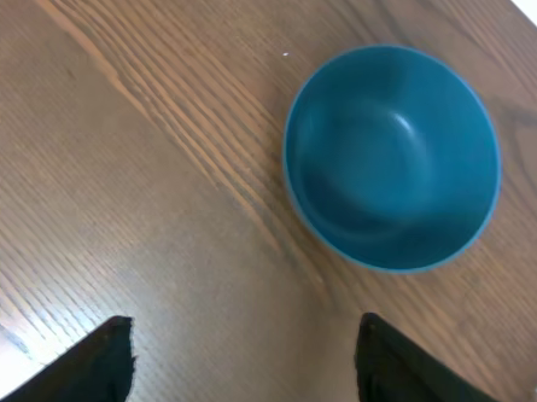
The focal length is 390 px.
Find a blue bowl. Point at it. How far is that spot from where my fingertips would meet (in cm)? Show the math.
Where the fingertips would meet: pixel (232, 335), depth: about 9.5 cm
Blue bowl: pixel (392, 158), depth: about 35.0 cm
Ahead = object depth - fingertip depth = 35.0 - 9.5 = 25.5 cm
Right of the fingertips: about 14.1 cm
Down from the fingertips: about -6.7 cm
Total distance = sqrt(ahead^2 + right^2 + down^2) = sqrt(25.5^2 + 14.1^2 + (-6.7)^2) = 29.9 cm
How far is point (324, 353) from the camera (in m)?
0.32
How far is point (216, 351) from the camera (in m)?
0.31
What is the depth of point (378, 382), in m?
0.08
